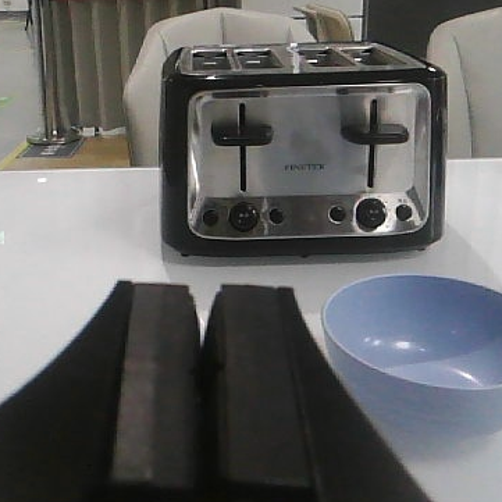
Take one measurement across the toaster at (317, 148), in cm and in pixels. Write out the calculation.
Actual span ≈ 24.6 cm
Opposite edges: (162, 151), (444, 146)
Span in pixels = sqrt((444 - 162)^2 + (151 - 146)^2) = 282 px
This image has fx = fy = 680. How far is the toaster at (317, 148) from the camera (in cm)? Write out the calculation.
Distance = focal length * actual span / span in pixels = 680 * 24.6 / 282 = 59.3 cm
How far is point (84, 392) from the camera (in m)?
0.082
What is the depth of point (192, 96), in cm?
57.7
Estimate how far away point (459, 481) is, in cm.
35.7
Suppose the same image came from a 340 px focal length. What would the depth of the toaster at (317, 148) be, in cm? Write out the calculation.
Distance = focal length * actual span / span in pixels = 340 * 24.6 / 282 = 29.7 cm
